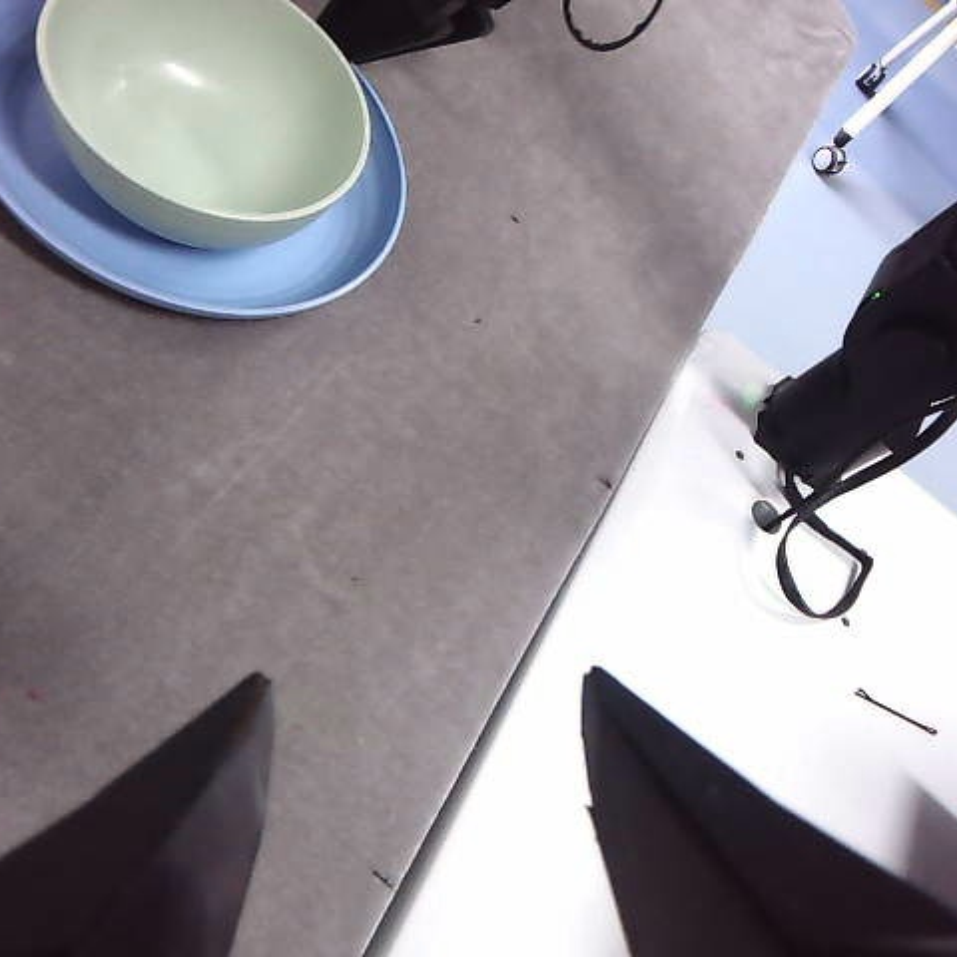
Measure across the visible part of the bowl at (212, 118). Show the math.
True span ≈ 13.4 cm
Edges: (56, 124), (367, 124)
Span in pixels = 367 - 56 = 311 px
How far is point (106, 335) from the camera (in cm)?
37.3
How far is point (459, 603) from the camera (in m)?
0.396
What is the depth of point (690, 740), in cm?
9.9
